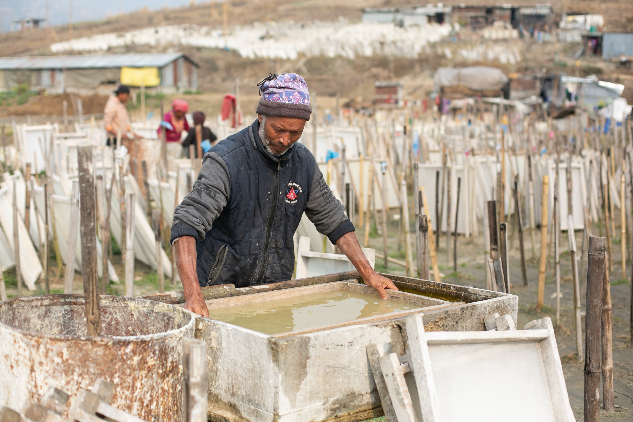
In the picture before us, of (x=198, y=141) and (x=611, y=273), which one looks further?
(x=198, y=141)

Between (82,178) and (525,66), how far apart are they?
3659 cm

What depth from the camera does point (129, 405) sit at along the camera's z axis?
1.74m

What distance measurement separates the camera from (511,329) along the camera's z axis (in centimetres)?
230

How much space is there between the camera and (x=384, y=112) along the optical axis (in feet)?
67.7

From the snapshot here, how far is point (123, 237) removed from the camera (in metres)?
4.86

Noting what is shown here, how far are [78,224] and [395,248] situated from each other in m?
3.98

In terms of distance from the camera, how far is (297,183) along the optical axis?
2.80 m

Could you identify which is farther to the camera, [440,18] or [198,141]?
[440,18]

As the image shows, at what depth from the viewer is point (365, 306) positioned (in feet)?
8.88

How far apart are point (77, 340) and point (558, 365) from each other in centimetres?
163

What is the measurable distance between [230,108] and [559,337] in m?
6.84

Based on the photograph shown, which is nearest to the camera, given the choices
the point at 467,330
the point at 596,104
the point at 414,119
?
the point at 467,330

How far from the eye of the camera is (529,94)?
87.4 feet

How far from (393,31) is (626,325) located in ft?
142

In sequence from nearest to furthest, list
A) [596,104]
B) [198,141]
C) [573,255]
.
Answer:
1. [573,255]
2. [198,141]
3. [596,104]

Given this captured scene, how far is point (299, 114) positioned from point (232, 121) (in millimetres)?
7262

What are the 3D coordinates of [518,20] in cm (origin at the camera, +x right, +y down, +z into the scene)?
(1589, -1503, 4731)

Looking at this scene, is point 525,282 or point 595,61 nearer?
point 525,282

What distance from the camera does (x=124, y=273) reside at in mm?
5887

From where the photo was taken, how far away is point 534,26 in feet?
151

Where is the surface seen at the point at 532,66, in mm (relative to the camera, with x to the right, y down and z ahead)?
(12553, -8362, 34844)

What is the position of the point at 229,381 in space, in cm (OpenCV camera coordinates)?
(-30, 59, 208)
